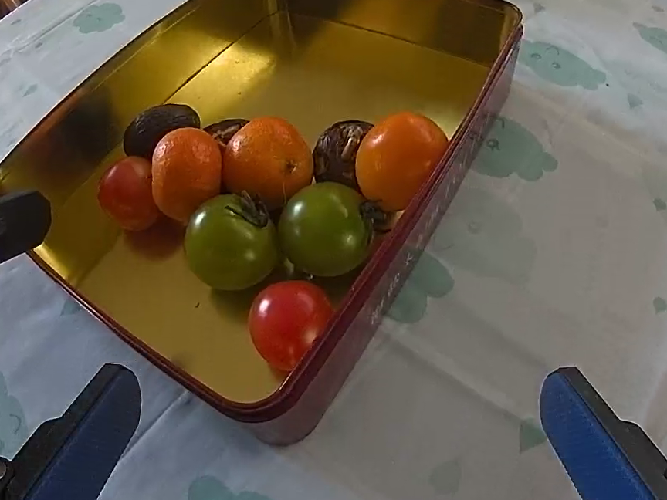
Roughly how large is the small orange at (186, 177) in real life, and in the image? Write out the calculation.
Physical size ≈ 3.9 cm
Edges: (186, 127), (186, 221)
Size in the image = 221 − 127 = 94 px
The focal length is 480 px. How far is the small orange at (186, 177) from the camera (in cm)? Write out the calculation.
Depth = focal length × physical size / size in the image = 480 × 3.9 / 94 = 19.9 cm
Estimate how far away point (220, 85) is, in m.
0.273
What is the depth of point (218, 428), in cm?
16.3
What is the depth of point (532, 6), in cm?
31.3
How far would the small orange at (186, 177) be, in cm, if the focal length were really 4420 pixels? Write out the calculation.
Depth = focal length × physical size / size in the image = 4420 × 3.9 / 94 = 183.4 cm
